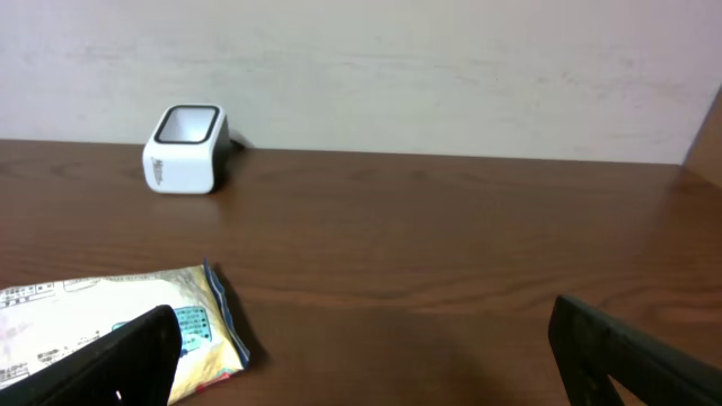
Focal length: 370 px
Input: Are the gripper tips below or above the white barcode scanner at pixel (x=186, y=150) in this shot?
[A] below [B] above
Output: A
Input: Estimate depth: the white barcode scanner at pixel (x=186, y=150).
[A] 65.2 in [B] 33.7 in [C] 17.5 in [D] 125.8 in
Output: C
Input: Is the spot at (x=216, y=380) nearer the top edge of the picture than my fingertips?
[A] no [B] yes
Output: A
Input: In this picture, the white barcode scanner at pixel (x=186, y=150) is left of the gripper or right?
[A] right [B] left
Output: B
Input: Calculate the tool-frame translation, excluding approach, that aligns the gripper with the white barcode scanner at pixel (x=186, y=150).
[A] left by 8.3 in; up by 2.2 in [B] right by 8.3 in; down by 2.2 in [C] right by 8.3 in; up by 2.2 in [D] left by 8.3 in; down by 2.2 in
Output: D
